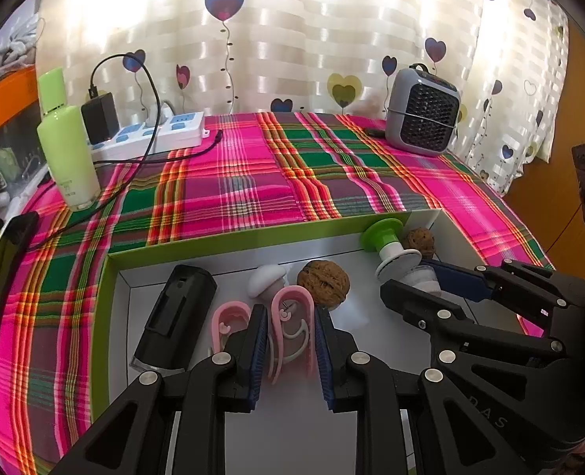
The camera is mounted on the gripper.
Input: Estimate depth: the plaid cloth at pixel (250,187).
Output: Estimated at 0.214 m.
Input: Relative to the camera, is the pink clip at pixel (293,329) nearer than the white power strip at pixel (160,134)? Return a boolean.
Output: True
Input: Along the viewing direction, how far away is the grey fan at pixel (423,111)?
Output: Estimated at 0.274 m.
Input: Would you say the black case at pixel (175,317) is behind the surface at (268,239), depth-wise, from the camera's view? Return a boolean.
Output: False
Input: depth of the white cap at pixel (266,280)
Output: Depth: 0.124 m.
Input: The surface at (471,158) vs the surface at (379,273): is the first one nearer the camera? Return a boolean.
Output: False
